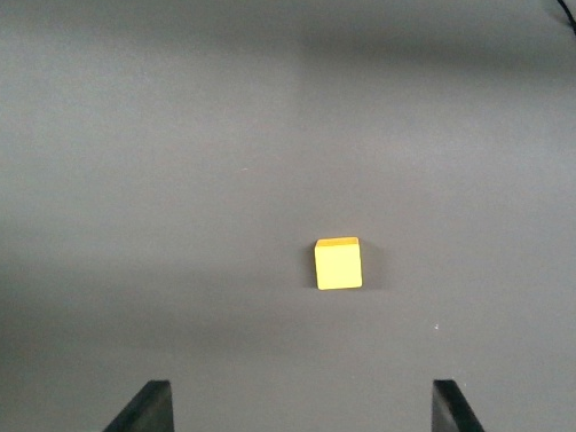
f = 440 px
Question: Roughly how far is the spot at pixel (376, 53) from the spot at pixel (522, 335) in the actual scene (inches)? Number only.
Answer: 15.3

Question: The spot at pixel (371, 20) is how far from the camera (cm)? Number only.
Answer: 50.9

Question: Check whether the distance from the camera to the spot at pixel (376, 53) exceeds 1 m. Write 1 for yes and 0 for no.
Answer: 0

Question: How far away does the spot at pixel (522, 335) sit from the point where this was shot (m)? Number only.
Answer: 0.526

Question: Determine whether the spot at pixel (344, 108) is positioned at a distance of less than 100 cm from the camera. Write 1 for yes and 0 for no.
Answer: 1

